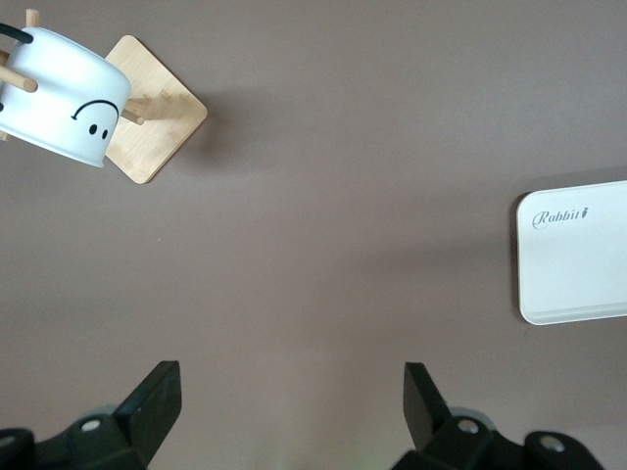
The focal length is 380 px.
<question>I want a half-size crop that includes the wooden peg at pixel (33,19). Which half do I discard, left or right?</question>
<answer>right</answer>
<question>Sliding the white cup at pixel (69,117) straight sideways out of the frame, which way is the longer trip, right or left?</question>
<answer>right</answer>
